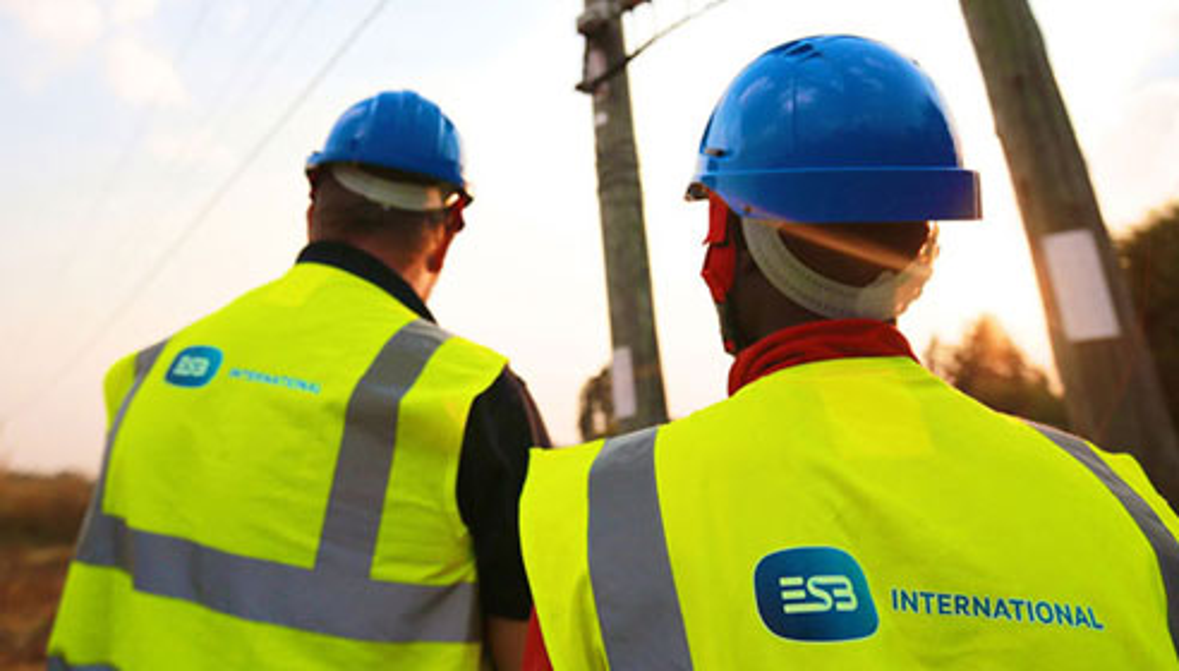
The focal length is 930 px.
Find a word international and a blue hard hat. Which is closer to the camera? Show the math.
Word international: at (995, 609), depth ~ 70.7 cm
Blue hard hat: at (835, 140), depth ~ 96.0 cm
Compare the depths: 70.7 < 96.0
Closer: word international
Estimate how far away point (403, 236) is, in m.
1.41
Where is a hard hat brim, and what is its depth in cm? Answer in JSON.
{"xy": [847, 195], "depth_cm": 92.7}
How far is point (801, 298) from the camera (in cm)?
90.5
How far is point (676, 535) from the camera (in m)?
0.78
